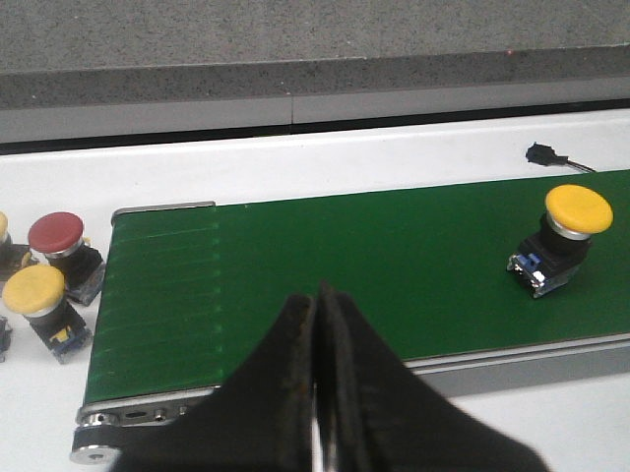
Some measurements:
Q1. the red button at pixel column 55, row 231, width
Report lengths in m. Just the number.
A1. 0.037

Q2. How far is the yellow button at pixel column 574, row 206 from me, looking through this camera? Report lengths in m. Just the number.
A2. 0.301

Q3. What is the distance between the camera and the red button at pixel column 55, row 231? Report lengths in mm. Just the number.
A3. 357

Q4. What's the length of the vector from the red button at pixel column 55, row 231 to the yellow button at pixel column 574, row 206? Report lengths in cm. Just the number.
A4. 35.5

